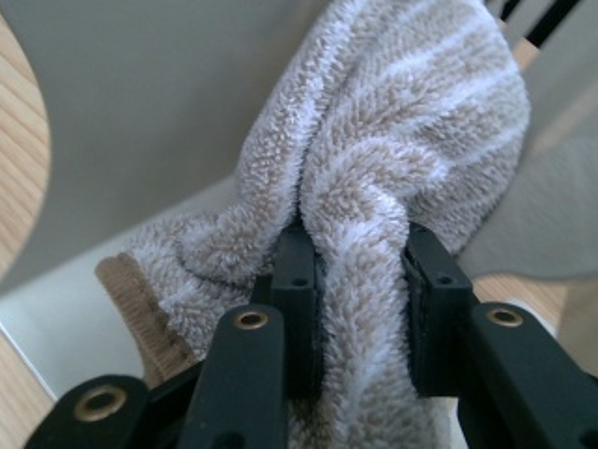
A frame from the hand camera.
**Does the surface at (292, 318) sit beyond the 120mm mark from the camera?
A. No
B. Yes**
A

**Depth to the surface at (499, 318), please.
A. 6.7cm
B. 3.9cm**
A

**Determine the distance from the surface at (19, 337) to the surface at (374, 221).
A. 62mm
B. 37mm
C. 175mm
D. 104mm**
D

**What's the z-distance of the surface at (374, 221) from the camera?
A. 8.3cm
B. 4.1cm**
A

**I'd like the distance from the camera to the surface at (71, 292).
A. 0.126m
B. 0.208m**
A

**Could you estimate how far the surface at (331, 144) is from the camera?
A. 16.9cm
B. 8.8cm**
B

